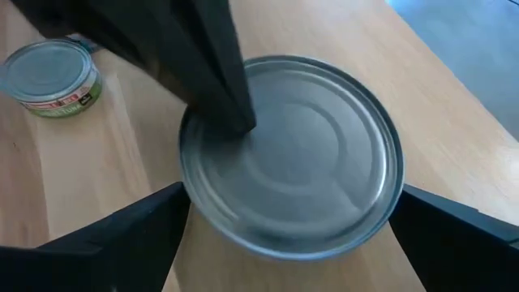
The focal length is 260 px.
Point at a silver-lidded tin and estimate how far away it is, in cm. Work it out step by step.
Pixel: (294, 186)
Edges: (218, 228), (372, 94)
Size in the image = sqrt((372 - 218)^2 + (228 - 94)^2) = 204 px
True size: about 8.0 cm
Distance from the camera = focal length * true size / size in the image = 260 * 8.0 / 204 = 10.2 cm
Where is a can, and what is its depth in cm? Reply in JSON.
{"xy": [51, 76], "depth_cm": 27.1}
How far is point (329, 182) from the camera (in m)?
0.10
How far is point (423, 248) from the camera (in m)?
0.08
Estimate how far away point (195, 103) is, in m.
0.10
